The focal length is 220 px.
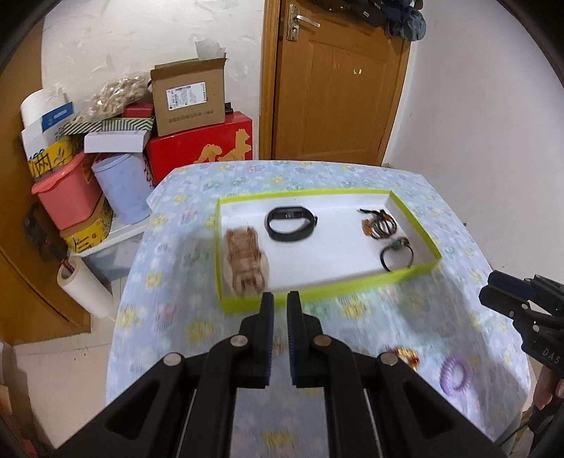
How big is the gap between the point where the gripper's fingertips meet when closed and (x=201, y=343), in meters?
0.11

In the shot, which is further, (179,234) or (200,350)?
(179,234)

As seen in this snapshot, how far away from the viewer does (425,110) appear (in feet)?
3.05

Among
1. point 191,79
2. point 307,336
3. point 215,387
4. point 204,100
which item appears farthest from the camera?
point 204,100

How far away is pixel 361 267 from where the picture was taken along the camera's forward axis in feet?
0.83

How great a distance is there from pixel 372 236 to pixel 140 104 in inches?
28.86

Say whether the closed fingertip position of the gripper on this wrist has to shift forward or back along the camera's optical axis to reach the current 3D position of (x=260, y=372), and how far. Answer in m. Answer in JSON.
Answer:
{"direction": "back", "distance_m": 0.065}

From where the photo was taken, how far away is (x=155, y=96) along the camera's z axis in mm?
485

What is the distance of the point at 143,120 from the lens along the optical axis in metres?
0.48

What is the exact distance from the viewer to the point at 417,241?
0.27 m

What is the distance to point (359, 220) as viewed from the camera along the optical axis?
31.1 cm

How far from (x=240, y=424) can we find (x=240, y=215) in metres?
0.25

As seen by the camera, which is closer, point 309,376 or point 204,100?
point 309,376

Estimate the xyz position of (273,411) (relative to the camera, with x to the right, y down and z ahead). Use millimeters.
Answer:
(-4, 144, 143)

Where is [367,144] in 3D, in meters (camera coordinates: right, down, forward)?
(0.557, -0.615, 1.194)

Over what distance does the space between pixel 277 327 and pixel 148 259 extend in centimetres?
18.1

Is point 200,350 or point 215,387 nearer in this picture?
point 215,387

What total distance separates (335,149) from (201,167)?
952 mm

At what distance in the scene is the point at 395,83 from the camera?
35.71 inches

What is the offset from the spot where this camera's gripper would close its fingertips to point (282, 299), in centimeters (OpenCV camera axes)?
(0.4, 2.2, 7.8)

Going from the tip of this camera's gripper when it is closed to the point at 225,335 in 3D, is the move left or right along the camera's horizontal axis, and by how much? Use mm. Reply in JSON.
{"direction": "left", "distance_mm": 50}

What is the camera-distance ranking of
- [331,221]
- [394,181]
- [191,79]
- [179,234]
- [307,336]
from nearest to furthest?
[307,336]
[179,234]
[331,221]
[394,181]
[191,79]

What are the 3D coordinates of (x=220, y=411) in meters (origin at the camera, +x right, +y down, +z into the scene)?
(-0.016, 0.046, 0.044)

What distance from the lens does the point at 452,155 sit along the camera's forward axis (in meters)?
0.88

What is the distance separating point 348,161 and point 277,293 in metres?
1.23

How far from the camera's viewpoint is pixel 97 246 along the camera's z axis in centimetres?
56.5

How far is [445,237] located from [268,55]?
88.3 centimetres
